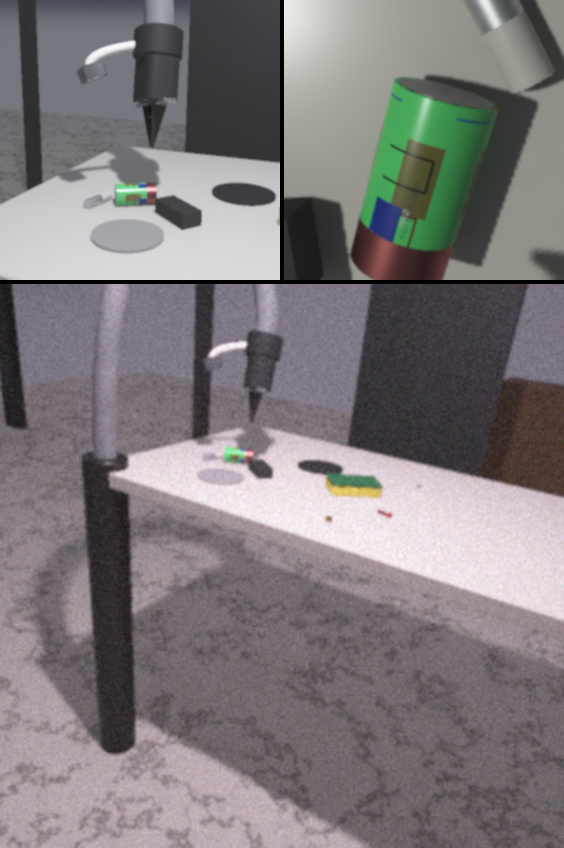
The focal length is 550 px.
Operator: Less than 9 centimetres between the lens and the battery at <421, 181>? Reply YES or NO.
Robot: NO
Operator: Less than 10 centimetres between the lens and the surface at <481, 216>? Reply YES or NO.
Robot: NO
Operator: Less than 30 centimetres between the lens and the surface at <461, 201>? Reply YES or NO.
Robot: YES
Operator: Less than 40 centimetres between the lens and the surface at <463, 38>? Reply YES or NO.
Robot: YES
